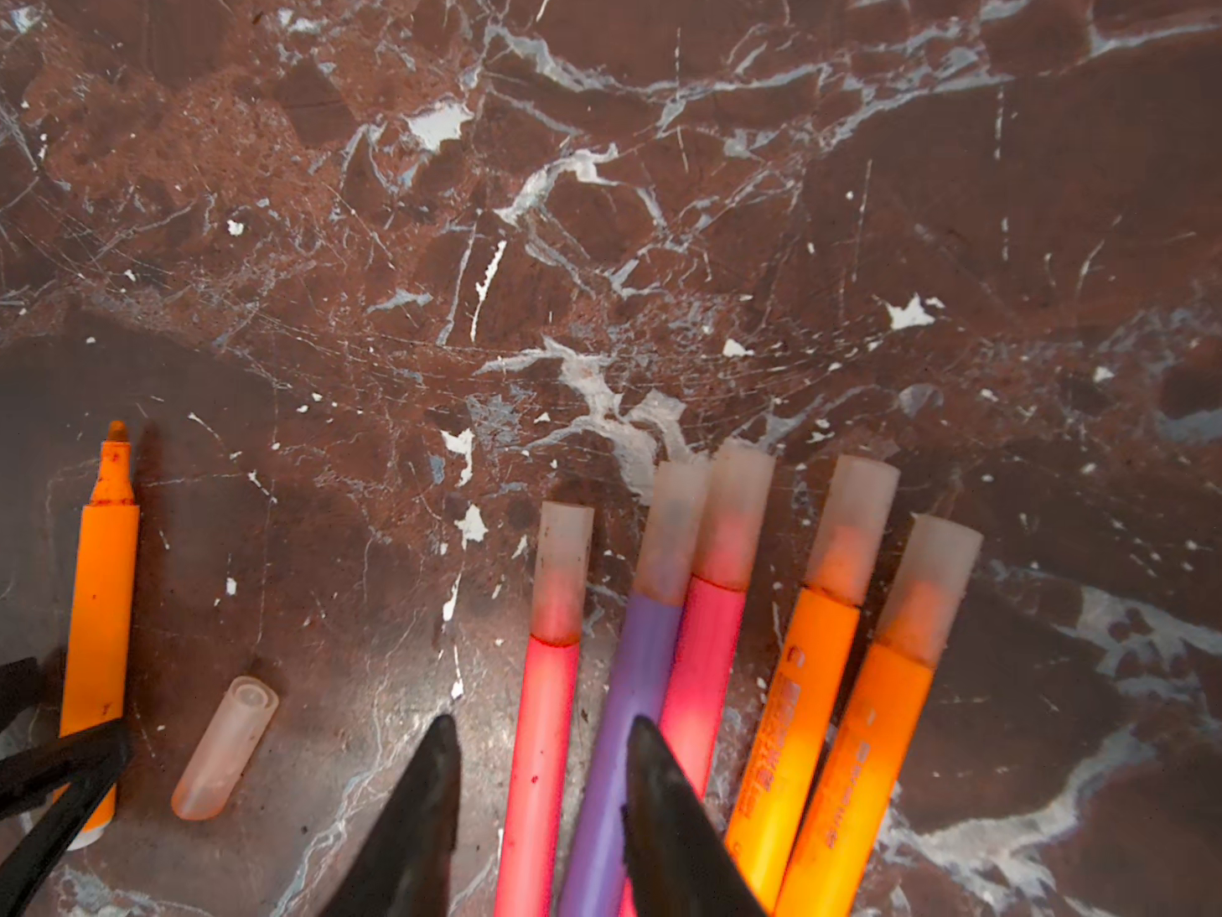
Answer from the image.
To move the pale translucent tubular cap at x=854, y=513 toward the middle of the image, do I slide it right or left?
left
If the image centre were the origin and the x-axis pointed left, would the pale translucent tubular cap at x=854, y=513's x value be negative or positive?
negative
Tapping the pale pink translucent pen cap at x=251, y=701 on its right edge sends it which way, away from the centre or toward the centre of the image?
away from the centre
